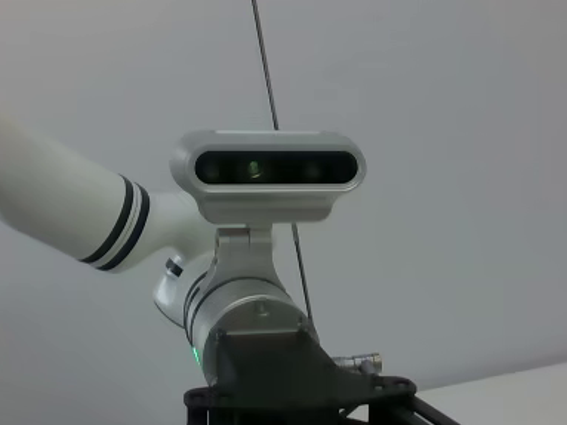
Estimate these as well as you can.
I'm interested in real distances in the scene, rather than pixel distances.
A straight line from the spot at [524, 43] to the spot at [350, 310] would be 30.4cm long.
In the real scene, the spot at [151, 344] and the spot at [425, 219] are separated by 29.1cm, point to point.
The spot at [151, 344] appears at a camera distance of 85.2cm.
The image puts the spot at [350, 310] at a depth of 87.3cm.
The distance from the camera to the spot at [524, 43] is 87.0cm.
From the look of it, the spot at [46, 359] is 84.2cm from the camera.
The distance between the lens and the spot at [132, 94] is 83.7cm.
